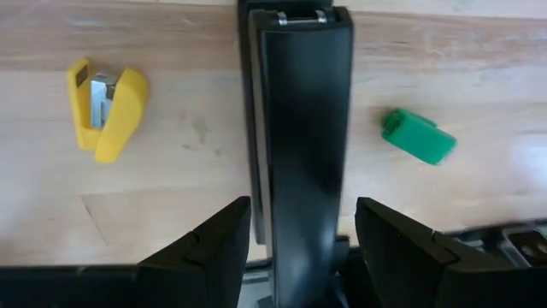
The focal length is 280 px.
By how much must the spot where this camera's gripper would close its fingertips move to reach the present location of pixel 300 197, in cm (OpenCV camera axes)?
(0.0, -0.3, 0.2)

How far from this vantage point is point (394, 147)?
0.568 feet

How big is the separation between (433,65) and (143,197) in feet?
0.57

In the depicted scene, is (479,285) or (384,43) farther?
(384,43)

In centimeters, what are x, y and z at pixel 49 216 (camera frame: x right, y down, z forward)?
(-12.7, 3.4, 15.4)

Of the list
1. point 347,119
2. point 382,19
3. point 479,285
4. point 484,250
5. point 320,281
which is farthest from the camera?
point 484,250

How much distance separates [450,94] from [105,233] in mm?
223

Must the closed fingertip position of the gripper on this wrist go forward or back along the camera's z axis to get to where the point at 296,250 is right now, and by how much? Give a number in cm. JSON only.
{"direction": "forward", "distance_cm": 1.9}

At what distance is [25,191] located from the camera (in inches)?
5.50

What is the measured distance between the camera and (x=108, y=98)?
10.5 cm

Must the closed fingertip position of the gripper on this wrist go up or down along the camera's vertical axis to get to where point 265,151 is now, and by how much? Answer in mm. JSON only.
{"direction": "up", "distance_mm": 21}

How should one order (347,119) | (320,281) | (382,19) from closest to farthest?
(347,119) → (382,19) → (320,281)

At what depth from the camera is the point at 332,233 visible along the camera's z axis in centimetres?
12.9

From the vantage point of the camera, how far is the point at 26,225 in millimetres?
155

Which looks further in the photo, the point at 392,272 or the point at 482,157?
the point at 482,157

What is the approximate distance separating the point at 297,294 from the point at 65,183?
13.5 centimetres

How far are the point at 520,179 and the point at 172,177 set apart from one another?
0.894 ft

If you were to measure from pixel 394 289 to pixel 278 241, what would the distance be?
5.7cm

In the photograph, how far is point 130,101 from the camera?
0.345ft

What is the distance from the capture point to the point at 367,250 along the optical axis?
9.3 centimetres

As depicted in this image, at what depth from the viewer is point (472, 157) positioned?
19.6 cm

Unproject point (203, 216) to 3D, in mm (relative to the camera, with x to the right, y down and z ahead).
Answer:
(-46, 38, 179)

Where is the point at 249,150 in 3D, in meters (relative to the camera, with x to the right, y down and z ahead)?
(-0.014, -0.004, 0.150)

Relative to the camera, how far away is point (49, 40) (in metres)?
0.10

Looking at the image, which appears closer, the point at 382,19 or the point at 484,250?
the point at 382,19

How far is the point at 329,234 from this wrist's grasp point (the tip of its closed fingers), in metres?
0.03

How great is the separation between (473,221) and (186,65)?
28.5 centimetres
